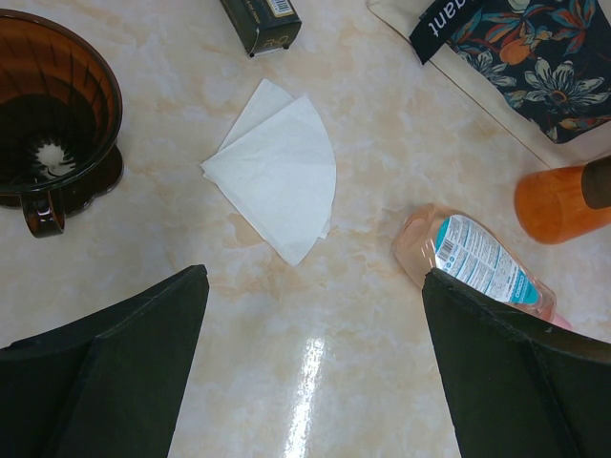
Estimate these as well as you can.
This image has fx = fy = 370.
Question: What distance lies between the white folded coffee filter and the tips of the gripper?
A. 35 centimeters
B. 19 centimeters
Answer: B. 19 centimeters

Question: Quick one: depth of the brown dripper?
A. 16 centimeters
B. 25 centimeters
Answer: B. 25 centimeters

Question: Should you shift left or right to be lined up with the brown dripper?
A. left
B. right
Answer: A. left

